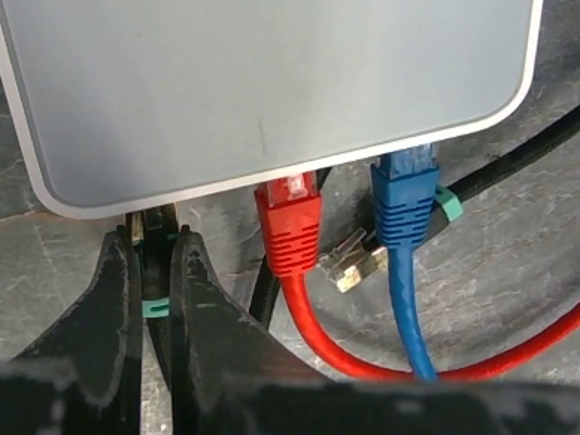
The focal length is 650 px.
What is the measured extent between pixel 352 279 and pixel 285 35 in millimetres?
95

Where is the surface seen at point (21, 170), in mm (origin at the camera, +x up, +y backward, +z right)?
(11, -142, -62)

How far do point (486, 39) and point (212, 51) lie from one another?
5.5 cm

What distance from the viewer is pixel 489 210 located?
225 mm

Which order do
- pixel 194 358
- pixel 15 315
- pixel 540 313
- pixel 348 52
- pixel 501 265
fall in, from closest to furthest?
pixel 194 358, pixel 348 52, pixel 15 315, pixel 501 265, pixel 540 313

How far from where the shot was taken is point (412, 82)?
0.428ft

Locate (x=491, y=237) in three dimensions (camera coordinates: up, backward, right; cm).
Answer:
(-0.6, -23.1, 6.5)

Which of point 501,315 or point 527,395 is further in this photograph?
point 501,315

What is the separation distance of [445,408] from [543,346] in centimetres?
24.6

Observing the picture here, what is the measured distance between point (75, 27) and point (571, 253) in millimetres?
209

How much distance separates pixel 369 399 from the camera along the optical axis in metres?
0.035

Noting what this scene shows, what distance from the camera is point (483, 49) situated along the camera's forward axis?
0.434ft

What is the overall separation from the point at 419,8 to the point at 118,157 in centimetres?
6.2

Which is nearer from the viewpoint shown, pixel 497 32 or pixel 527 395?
pixel 527 395

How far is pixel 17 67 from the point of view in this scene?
0.103m

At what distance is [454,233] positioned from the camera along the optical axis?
222 millimetres

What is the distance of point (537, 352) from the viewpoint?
0.865ft

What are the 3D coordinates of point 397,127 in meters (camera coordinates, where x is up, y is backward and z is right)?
(0.018, -0.134, 0.021)

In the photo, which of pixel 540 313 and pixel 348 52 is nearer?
pixel 348 52

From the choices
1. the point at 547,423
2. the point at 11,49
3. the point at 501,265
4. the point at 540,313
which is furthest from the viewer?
the point at 540,313

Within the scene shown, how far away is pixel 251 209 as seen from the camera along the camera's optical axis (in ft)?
0.586

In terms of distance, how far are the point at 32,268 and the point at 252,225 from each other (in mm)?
61

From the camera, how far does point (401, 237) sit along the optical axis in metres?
0.164
